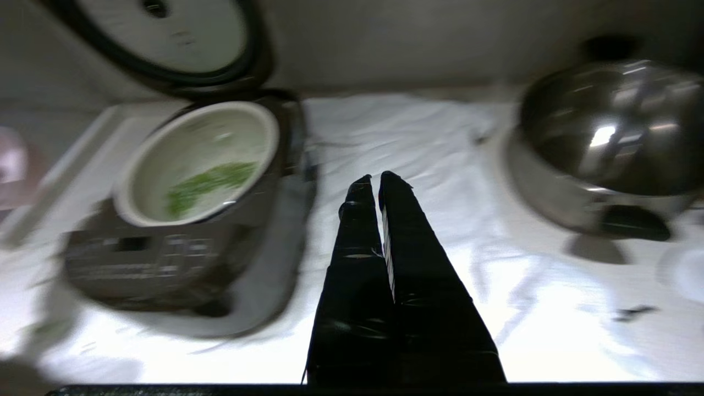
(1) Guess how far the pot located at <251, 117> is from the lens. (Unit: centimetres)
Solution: Estimated at 55.8 cm.
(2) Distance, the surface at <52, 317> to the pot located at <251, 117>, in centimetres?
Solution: approx 48.1 cm
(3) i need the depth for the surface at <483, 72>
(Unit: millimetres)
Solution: Approximately 670 mm.
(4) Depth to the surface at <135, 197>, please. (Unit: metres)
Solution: Estimated at 0.512 m.
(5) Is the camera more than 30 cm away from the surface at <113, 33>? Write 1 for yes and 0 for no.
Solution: 1
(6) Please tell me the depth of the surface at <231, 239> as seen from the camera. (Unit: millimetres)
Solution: I'd estimate 377 mm.
